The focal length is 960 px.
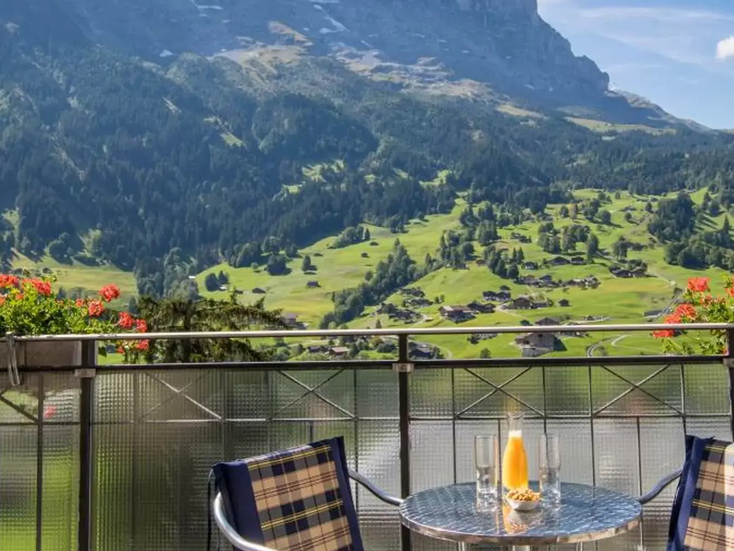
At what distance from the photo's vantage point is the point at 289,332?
3.91m

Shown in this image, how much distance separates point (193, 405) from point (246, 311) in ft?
93.1

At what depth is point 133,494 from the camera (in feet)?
13.3

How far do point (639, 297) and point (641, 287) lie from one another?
11.2ft

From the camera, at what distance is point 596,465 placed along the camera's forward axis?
3.93 metres

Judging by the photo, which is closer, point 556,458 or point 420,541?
point 556,458

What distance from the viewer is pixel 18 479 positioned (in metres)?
4.16

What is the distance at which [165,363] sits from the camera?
3989mm

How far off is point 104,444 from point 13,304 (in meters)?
1.07

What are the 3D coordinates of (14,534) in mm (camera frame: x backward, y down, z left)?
(-4142, 1023, 1398)

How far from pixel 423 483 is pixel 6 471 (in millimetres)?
1704

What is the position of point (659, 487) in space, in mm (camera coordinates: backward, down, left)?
(-3230, 708, -986)

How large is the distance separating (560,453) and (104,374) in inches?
73.9

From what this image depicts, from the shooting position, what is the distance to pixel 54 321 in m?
4.84

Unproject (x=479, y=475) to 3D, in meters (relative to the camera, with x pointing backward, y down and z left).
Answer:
(-3.22, 0.65, -0.38)

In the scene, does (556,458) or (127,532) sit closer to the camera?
(556,458)

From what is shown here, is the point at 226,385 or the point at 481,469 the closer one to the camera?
the point at 481,469

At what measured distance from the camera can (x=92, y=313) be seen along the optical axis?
18.2 feet

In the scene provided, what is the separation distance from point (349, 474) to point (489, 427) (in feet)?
2.31

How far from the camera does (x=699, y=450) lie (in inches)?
127

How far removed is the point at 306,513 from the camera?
129 inches
